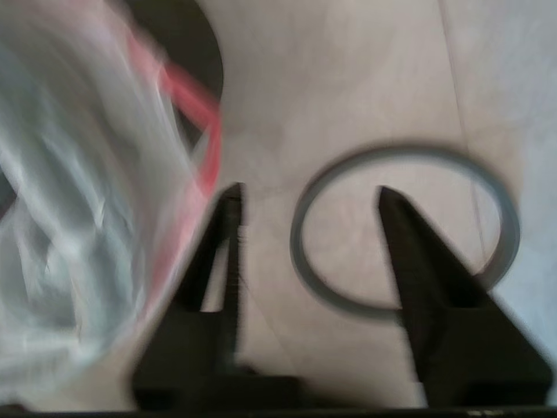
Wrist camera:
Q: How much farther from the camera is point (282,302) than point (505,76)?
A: roughly 191 millimeters
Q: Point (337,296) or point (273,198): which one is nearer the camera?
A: point (273,198)
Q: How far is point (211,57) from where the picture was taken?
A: roughly 337 millimeters
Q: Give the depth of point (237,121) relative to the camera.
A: roughly 373 millimeters
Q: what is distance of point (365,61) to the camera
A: roughly 324 millimeters
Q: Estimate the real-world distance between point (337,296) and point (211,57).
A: roughly 326 millimeters
